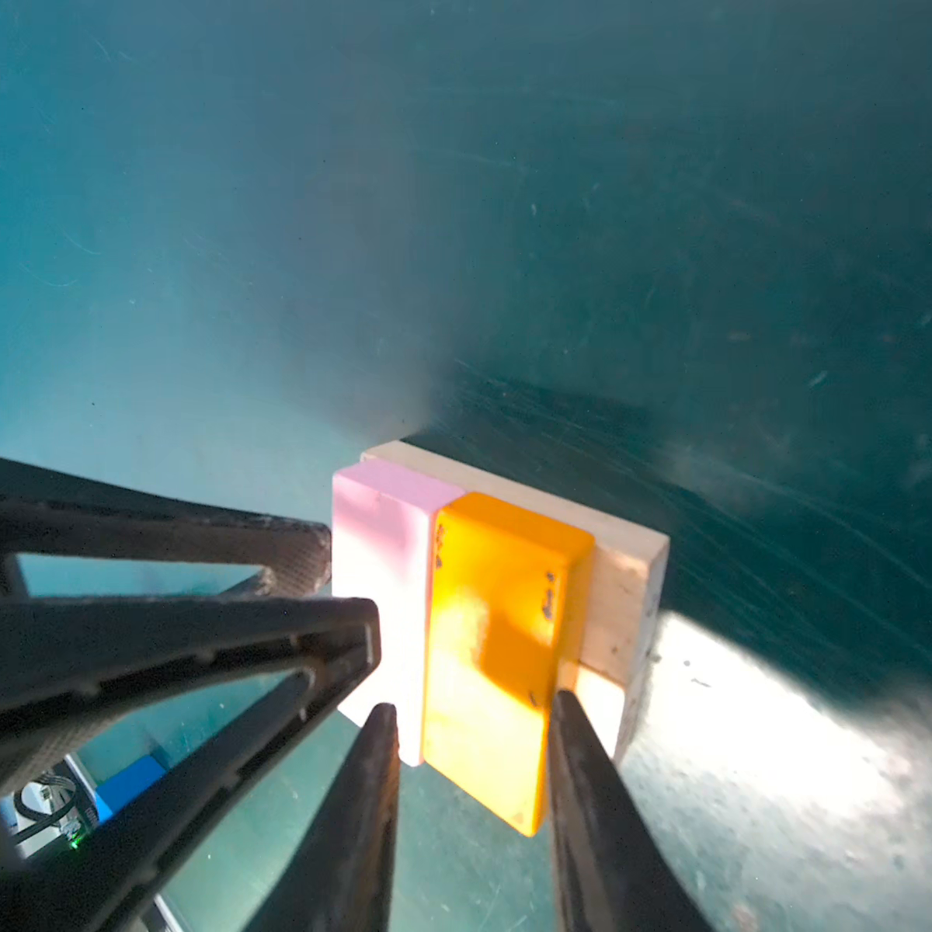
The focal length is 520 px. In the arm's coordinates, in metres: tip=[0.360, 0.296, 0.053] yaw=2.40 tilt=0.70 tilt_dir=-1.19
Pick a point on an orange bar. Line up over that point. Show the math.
Orange bar: pixel (513, 565)
Going straight down, the gripper lands at: (476, 705)
Gap right in the image: about 0.008 m
Gap up in the image: about 0.029 m
Image right, in the arm's axes = (cos(yaw), sin(yaw)) = (cos(2.40), sin(2.40)) = (-0.737, 0.675)
Image up, in the arm's axes = (-sin(yaw), cos(yaw)) = (-0.675, -0.737)
Move = gap right * image right + gap up * image up = 0.008 * (-0.737, 0.675) + 0.029 * (-0.675, -0.737) = (-0.025, -0.016) m
New position = tip + move = (0.360, 0.296) + (-0.025, -0.016) = (0.335, 0.280) m
Length of the move = sqrt((-0.025)^2 + (-0.016)^2) = 0.030 m
Lined up already (within 0.02 m)? 0.030 >= 0.02, so no
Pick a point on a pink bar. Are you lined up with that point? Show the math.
Pink bar: pixel (389, 502)
Going straight down, the gripper lands at: (476, 705)
Gap right in the image: about -0.020 m
Gap up in the image: about 0.034 m
Image right, in the arm's axes = (cos(yaw), sin(yaw)) = (cos(2.40), sin(2.40)) = (-0.737, 0.675)
Image up, in the arm's axes = (-sin(yaw), cos(yaw)) = (-0.675, -0.737)
Move = gap right * image right + gap up * image up = -0.020 * (-0.737, 0.675) + 0.034 * (-0.675, -0.737) = (-0.008, -0.039) m
New position = tip + move = (0.360, 0.296) + (-0.008, -0.039) = (0.352, 0.257) m
Length of the move = sqrt((-0.008)^2 + (-0.039)^2) = 0.040 m
Lined up (within 0.02 m)? 0.040 >= 0.02, so no
